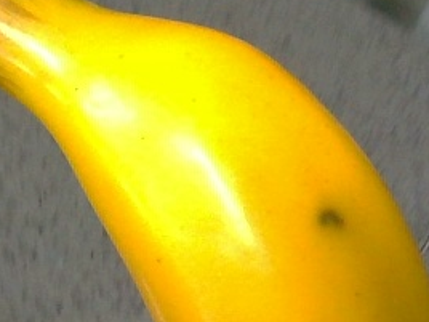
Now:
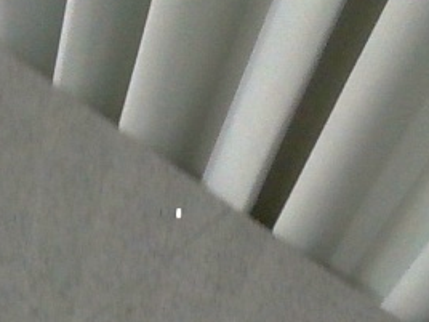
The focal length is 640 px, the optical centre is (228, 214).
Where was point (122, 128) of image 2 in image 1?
out of view
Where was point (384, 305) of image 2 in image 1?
out of view
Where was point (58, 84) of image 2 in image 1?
out of view
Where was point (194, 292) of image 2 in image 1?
out of view
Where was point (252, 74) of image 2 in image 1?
out of view
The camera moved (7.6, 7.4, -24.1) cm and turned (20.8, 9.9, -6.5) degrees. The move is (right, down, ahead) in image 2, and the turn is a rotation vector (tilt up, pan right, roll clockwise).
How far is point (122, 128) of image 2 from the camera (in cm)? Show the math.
Match in image 1: out of view, so can't triangulate
Depth ≈ 59.6 cm
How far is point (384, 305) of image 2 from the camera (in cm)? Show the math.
Match in image 1: out of view, so can't triangulate
Depth ≈ 54.2 cm
